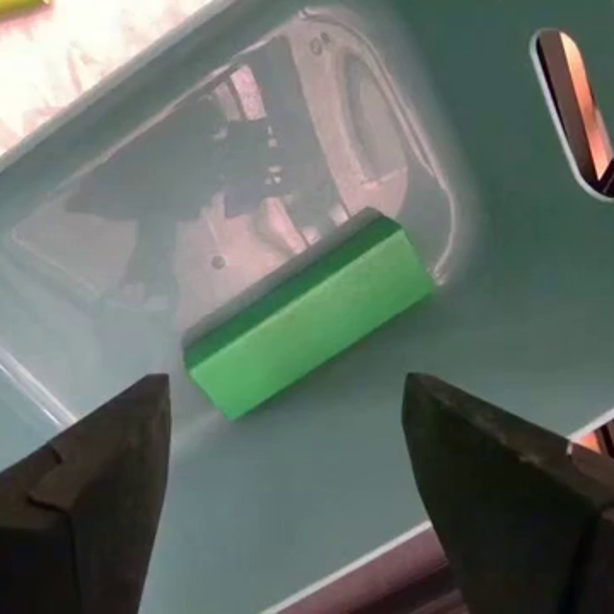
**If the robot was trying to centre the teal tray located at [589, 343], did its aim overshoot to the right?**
no

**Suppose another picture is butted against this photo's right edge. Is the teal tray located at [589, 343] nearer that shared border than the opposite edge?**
yes

